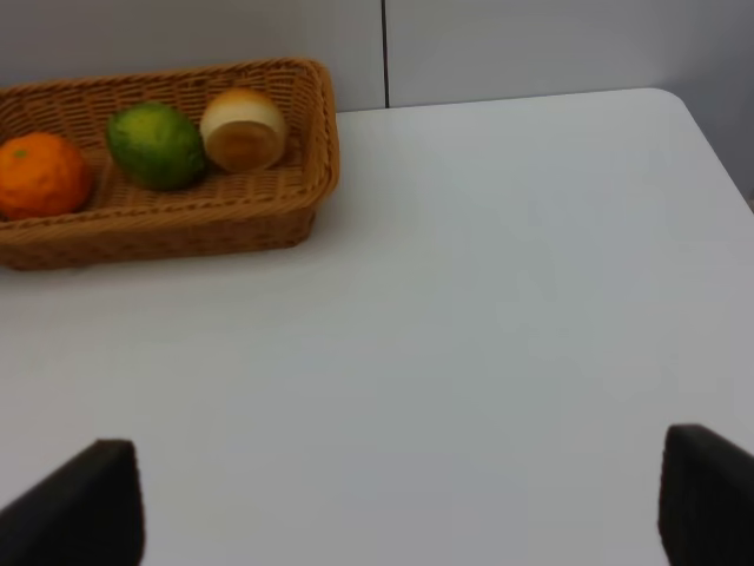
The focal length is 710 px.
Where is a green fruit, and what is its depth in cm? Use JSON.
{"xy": [156, 144], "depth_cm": 55.4}
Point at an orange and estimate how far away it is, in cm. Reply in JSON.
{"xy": [45, 176], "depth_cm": 55.2}
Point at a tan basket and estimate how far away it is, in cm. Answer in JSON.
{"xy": [260, 211], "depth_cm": 48.7}
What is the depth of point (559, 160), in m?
0.604
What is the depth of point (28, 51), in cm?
62.0
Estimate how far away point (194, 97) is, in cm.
63.1
